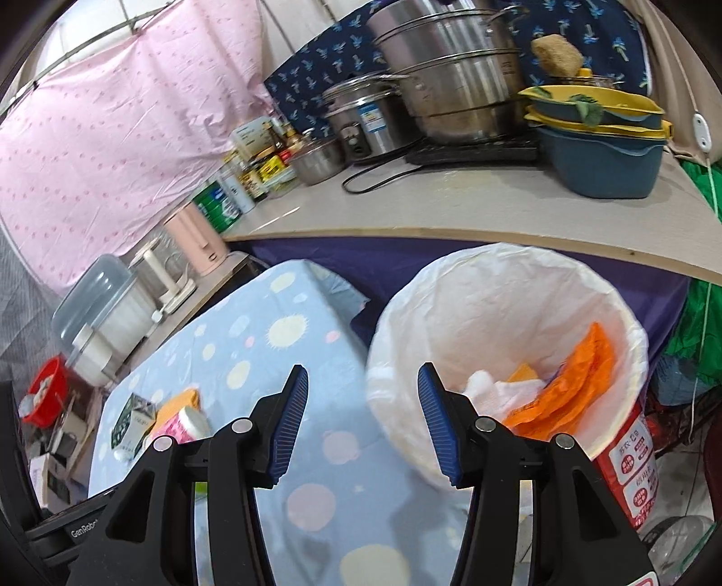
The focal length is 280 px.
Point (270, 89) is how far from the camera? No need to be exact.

968 millimeters

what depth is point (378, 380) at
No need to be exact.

216 millimeters

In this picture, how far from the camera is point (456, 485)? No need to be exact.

63 millimeters

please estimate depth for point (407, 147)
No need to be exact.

678 millimeters

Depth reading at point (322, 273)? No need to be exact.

574 millimeters

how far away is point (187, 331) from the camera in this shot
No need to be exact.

498 millimeters

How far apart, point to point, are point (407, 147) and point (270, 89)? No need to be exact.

841 millimeters

